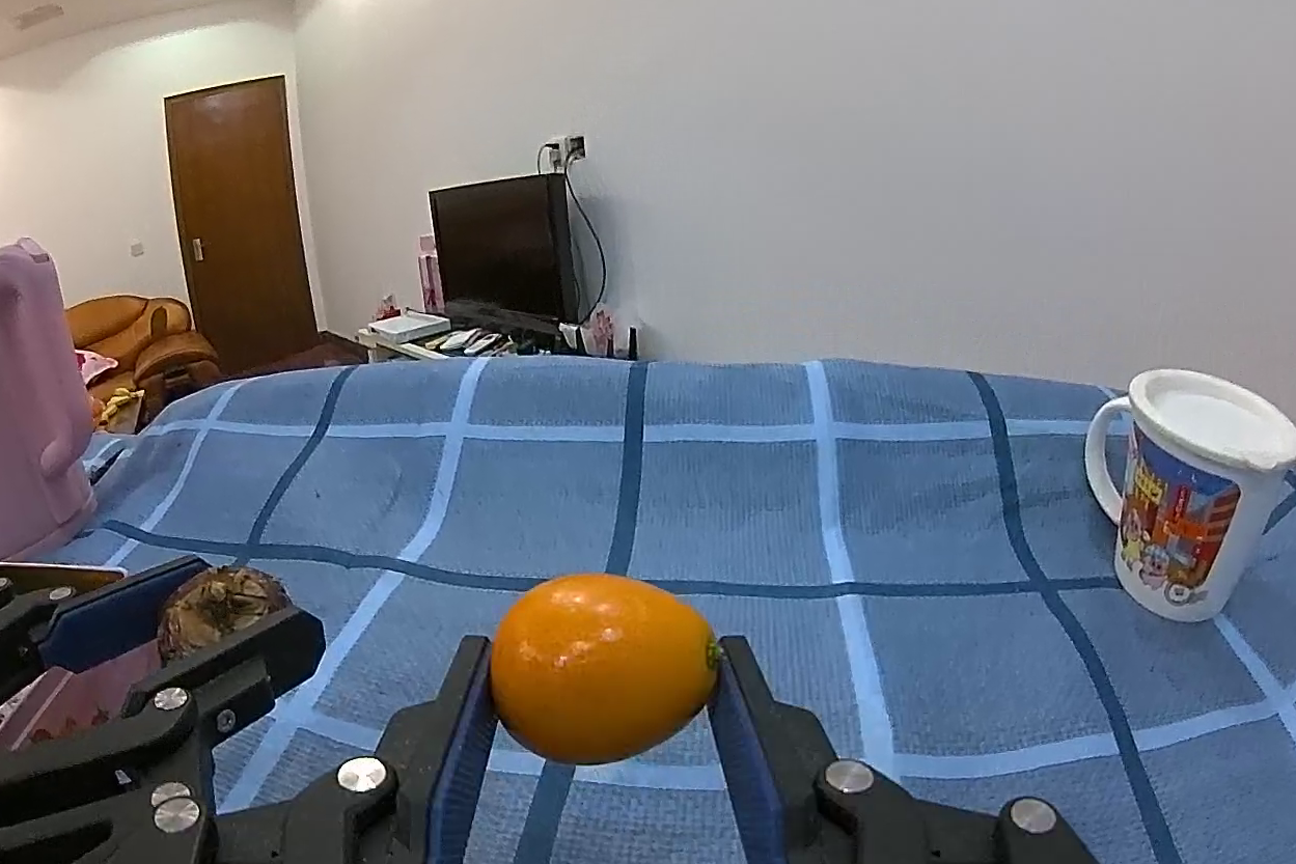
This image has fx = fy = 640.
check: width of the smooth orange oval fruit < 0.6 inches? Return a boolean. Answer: False
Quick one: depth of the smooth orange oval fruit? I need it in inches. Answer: Around 3.9 inches.
